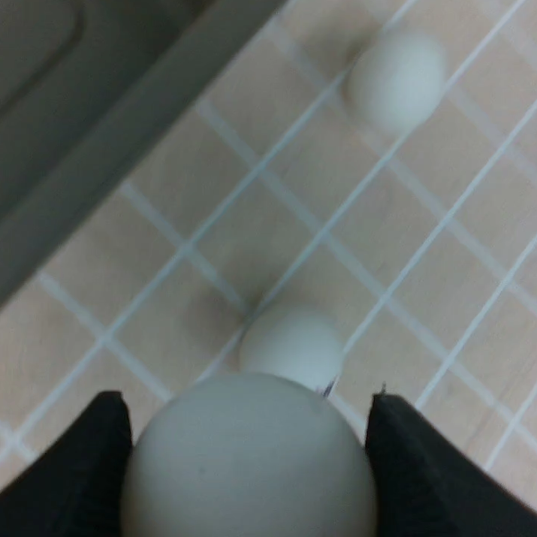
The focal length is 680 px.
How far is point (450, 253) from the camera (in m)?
0.311
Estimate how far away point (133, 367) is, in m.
0.267
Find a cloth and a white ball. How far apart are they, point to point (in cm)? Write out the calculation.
Cloth: at (502, 259), depth ≈ 31.7 cm
White ball: at (247, 462), depth ≈ 9.6 cm
Difference in the image plane ≈ 12.7 cm
Depth difference = 31.7 − 9.6 = 22.1 cm
Straight-line distance = √(difference in the image plane² + depth difference²) = √(12.7² + 22.1²) = 25.5 cm
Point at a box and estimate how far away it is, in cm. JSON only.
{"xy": [50, 222], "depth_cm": 17.9}
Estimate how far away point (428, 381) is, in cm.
29.7
